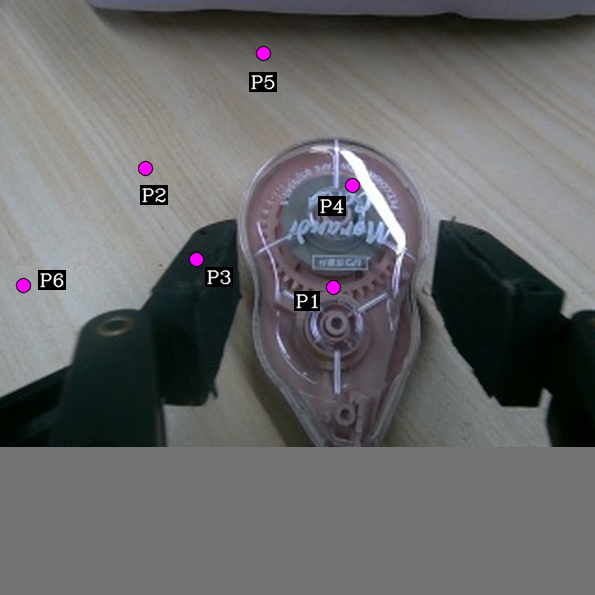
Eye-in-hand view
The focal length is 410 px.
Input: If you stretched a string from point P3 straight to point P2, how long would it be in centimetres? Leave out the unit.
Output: 6.4
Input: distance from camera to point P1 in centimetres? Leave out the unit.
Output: 10.3
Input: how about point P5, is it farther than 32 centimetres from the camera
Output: no
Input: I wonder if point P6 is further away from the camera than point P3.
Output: yes
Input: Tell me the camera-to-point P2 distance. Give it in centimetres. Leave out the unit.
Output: 12.9
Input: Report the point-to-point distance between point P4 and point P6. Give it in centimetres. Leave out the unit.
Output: 9.6
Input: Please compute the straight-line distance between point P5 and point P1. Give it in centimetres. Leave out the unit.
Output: 9.4
